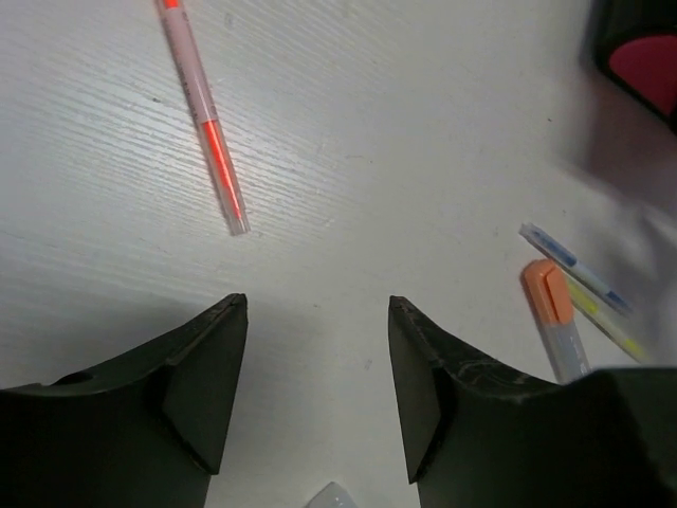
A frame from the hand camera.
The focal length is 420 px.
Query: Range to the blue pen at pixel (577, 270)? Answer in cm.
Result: Depth: 30.5cm.
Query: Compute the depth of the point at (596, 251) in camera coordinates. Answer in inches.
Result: The depth is 12.6in.
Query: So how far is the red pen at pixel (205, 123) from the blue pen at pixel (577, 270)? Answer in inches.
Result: approx 10.8in
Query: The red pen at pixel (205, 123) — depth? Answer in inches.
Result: 7.3in from the camera.
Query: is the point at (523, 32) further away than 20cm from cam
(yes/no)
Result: yes
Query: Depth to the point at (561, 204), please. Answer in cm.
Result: It's 29.9cm away.
